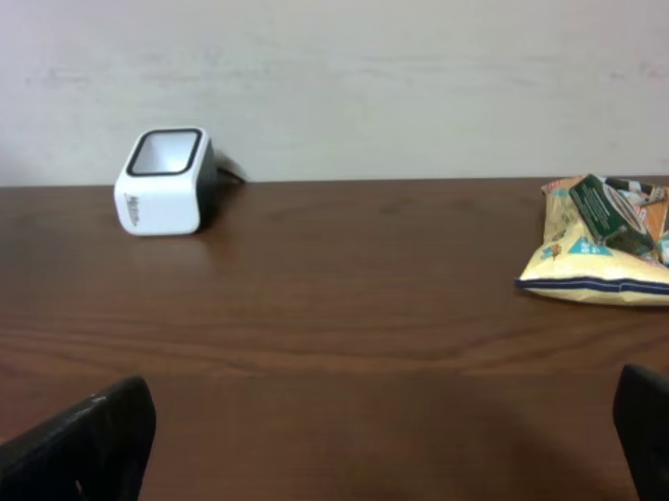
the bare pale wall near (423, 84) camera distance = 0.55 metres.
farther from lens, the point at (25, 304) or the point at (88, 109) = The point at (88, 109).
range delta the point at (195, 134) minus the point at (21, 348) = 0.17 metres.
